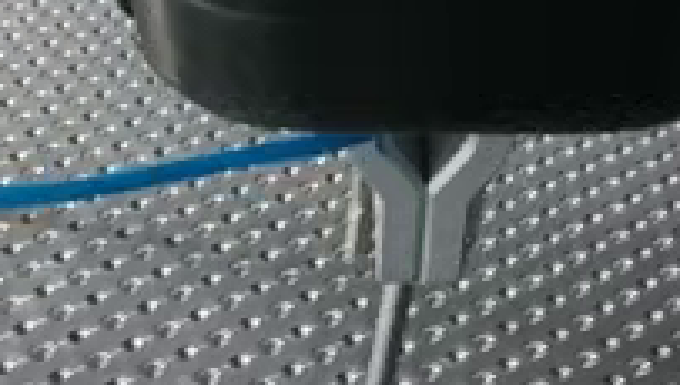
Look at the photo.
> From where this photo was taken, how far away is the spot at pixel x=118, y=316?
38.6 centimetres
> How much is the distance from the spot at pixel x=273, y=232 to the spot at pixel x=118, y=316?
7.8 centimetres
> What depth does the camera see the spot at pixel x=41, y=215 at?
42.5 centimetres
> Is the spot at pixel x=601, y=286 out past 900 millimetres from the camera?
Nope
